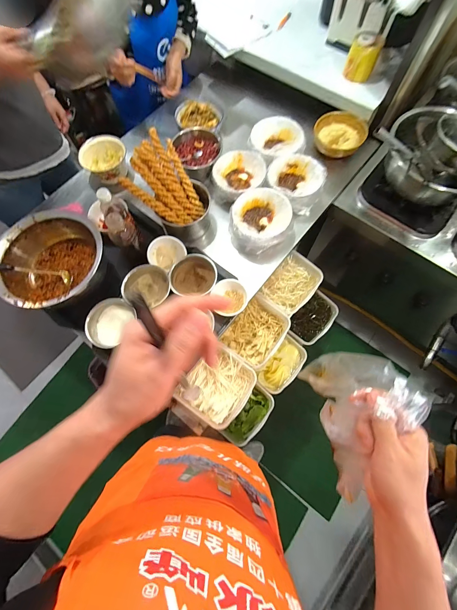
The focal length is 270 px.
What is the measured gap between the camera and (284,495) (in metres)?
1.325

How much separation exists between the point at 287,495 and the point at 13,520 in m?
1.386

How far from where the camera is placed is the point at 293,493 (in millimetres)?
1315

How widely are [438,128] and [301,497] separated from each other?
1565 mm

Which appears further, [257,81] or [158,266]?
[257,81]

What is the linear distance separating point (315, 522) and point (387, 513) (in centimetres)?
124.5

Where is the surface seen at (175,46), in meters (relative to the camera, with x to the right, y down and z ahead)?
(-0.193, -0.935, 0.964)

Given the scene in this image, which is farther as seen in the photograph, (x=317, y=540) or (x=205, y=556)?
(x=317, y=540)

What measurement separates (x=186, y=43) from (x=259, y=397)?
1.304 m

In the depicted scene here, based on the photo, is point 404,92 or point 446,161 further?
point 404,92

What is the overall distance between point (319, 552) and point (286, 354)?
978 millimetres

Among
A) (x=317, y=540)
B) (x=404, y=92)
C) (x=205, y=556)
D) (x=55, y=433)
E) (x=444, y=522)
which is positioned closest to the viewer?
(x=55, y=433)

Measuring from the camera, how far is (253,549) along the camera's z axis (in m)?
0.329

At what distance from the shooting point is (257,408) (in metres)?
0.888

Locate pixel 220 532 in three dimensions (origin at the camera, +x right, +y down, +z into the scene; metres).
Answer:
(-0.009, 0.280, 0.328)

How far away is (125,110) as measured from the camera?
1107mm

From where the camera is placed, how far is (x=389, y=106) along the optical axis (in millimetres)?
894

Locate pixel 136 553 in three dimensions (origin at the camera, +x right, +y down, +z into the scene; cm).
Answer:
(-9.4, 25.4, 27.2)

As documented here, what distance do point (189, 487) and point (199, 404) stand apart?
0.363 m

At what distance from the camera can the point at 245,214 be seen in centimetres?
87.3

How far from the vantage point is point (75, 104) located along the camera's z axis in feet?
5.206

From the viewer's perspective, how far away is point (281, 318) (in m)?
0.863

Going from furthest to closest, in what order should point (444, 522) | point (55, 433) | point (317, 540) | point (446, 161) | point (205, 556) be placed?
point (317, 540) > point (444, 522) > point (446, 161) > point (205, 556) > point (55, 433)
